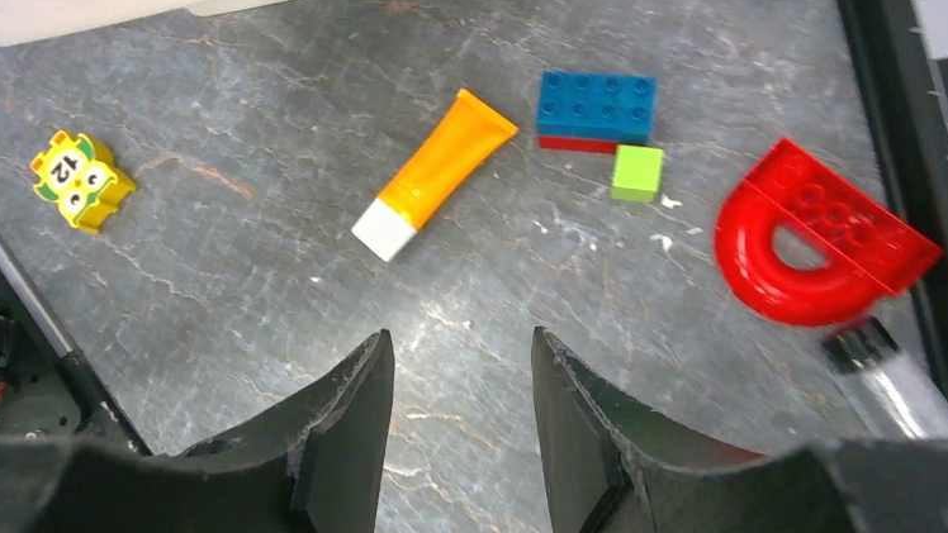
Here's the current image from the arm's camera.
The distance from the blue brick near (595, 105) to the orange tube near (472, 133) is 77mm.
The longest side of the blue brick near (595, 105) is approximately 62mm.
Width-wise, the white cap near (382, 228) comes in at 32mm.
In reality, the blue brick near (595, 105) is 36mm wide.
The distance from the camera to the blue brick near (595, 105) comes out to 304mm.
